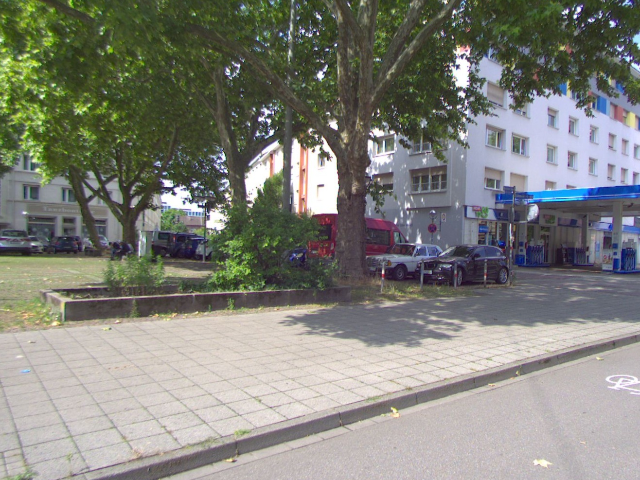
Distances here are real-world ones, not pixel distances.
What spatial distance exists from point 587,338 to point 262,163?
64.6m

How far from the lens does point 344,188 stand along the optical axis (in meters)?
14.3

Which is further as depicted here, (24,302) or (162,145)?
(162,145)

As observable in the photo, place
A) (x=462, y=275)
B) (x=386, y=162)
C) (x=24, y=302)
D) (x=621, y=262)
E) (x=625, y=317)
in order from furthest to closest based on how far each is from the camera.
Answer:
(x=386, y=162)
(x=621, y=262)
(x=462, y=275)
(x=625, y=317)
(x=24, y=302)

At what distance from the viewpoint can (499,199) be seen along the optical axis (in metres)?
32.4

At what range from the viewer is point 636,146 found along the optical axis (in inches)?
1873

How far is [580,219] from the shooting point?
4028cm

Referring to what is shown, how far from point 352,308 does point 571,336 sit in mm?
4096

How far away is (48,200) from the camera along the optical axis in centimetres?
5433

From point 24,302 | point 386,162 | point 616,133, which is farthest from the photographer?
point 616,133

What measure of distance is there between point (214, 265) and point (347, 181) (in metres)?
5.51

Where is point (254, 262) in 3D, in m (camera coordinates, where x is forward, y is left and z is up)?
(10.33, 1.37, -0.47)

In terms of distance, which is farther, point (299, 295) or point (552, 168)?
point (552, 168)

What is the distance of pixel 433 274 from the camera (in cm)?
1618

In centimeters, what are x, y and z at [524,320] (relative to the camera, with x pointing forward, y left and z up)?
(923, -403, -152)

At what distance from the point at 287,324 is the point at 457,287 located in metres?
8.32

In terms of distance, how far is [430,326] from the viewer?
8169 mm

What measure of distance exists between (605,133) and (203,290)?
44777 millimetres

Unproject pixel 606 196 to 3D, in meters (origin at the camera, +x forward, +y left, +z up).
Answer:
(26.83, -16.48, 2.43)

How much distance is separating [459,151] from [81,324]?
2770cm

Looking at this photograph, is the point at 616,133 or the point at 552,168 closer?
the point at 552,168

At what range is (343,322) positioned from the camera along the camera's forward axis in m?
8.26

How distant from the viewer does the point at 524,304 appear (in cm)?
1155
